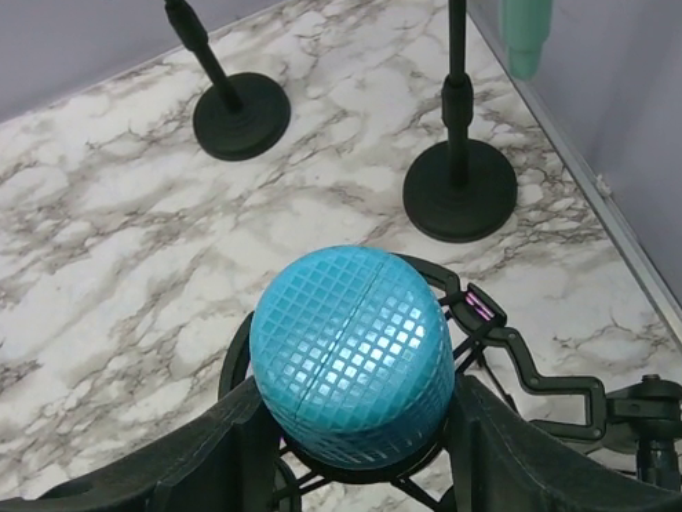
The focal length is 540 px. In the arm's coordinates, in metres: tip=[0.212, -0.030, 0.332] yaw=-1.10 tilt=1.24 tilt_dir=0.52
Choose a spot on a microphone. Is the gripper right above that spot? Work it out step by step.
Microphone: at (356, 427)
Spot straight below the gripper: (364, 387)
Error right in the picture: about 0.007 m
Error up in the picture: about -0.018 m
Picture right, in the arm's axes = (cos(yaw), sin(yaw)) = (cos(-1.10), sin(-1.10)) = (0.454, -0.891)
Picture up, in the arm's axes = (-sin(yaw), cos(yaw)) = (0.891, 0.454)
Move = error right * picture right + error up * picture up = 0.007 * (0.454, -0.891) + (-0.018) * (0.891, 0.454) = (-0.013, -0.014) m
Target = tip + move = (0.212, -0.030) + (-0.013, -0.014) = (0.199, -0.044) m
Distance to move = sqrt((-0.013)^2 + (-0.014)^2) = 0.019 m
Lined up (within 0.02 m)? 0.019 < 0.02, so yes
